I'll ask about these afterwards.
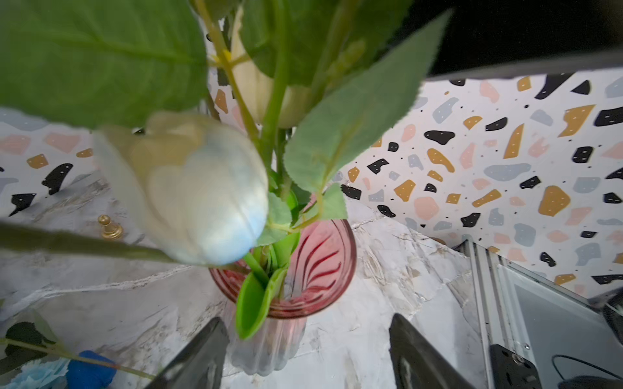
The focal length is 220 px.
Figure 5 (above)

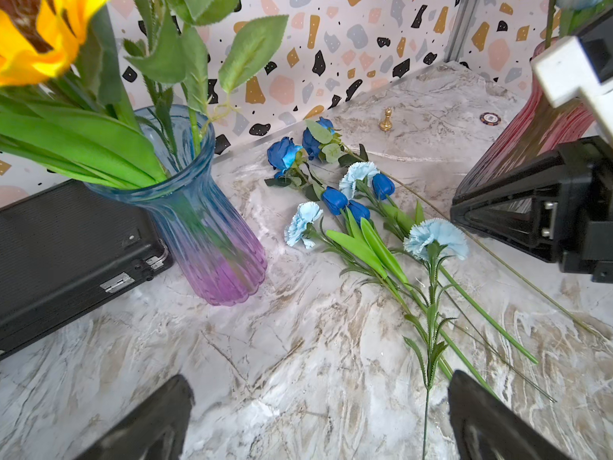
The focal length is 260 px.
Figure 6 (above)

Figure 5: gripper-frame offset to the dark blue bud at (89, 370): Left by 0.215 meters / down by 0.147 meters / forward by 0.058 meters
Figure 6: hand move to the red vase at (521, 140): Right by 0.236 meters / up by 0.049 meters / forward by 0.253 meters
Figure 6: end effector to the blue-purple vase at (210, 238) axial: 0.168 meters
